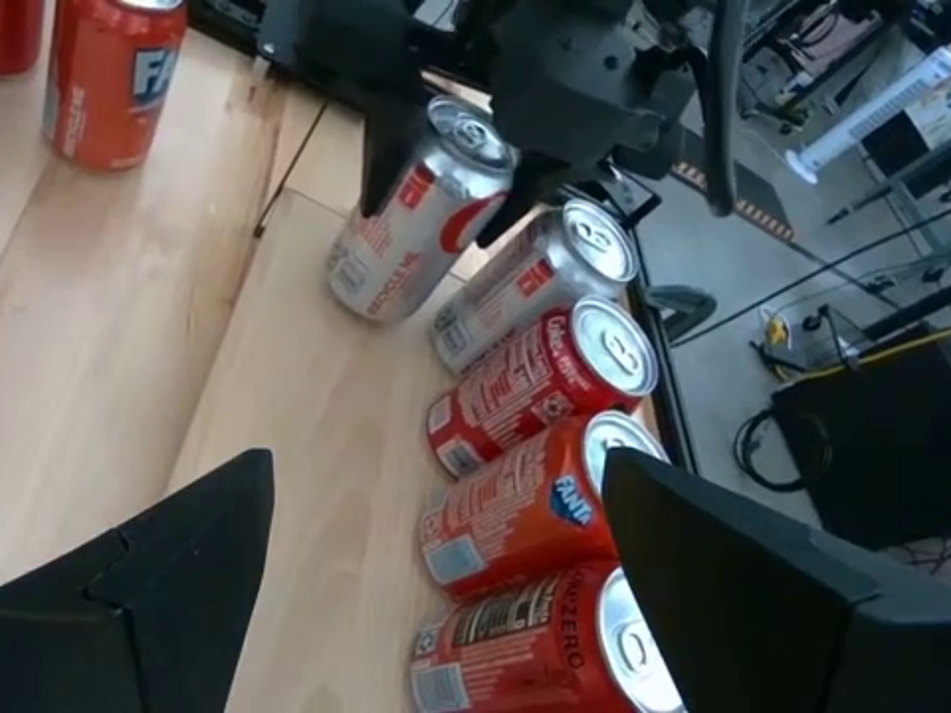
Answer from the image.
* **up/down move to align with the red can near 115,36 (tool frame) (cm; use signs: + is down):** -9.8
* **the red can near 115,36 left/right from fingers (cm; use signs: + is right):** -15.2
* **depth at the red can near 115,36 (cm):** 33.1
